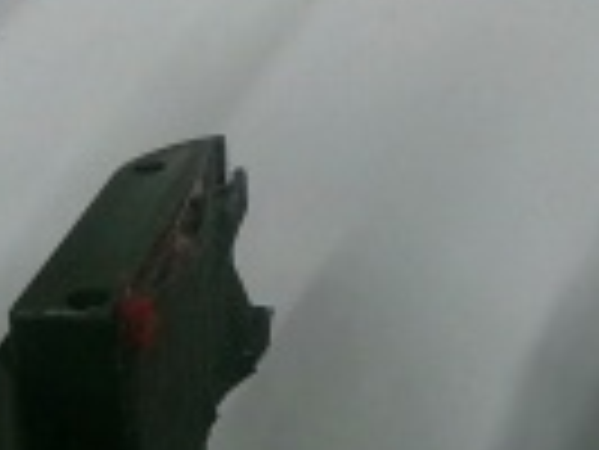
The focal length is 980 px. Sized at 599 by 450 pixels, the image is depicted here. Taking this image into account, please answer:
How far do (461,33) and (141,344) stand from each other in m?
0.086

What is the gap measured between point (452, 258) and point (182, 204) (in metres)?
0.050

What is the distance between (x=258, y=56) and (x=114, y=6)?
2.3 centimetres

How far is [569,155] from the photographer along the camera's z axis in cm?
13.0

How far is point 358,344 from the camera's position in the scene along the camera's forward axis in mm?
119

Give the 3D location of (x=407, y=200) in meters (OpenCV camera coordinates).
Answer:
(0.014, -0.003, 0.128)

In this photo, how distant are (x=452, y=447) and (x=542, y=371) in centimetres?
1.5

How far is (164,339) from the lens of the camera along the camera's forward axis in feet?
0.248

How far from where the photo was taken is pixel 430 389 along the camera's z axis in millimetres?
117

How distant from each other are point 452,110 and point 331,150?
0.059 ft

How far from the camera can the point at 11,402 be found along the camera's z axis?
0.221ft

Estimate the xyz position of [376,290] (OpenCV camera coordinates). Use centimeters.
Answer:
(1.0, 0.8, 12.2)

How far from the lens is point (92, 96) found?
136 mm

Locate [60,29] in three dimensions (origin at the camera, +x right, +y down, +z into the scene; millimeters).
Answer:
(-34, -28, 141)

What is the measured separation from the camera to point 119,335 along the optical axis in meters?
0.068

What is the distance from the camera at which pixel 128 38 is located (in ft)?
0.462

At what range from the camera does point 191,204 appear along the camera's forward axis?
8.5cm
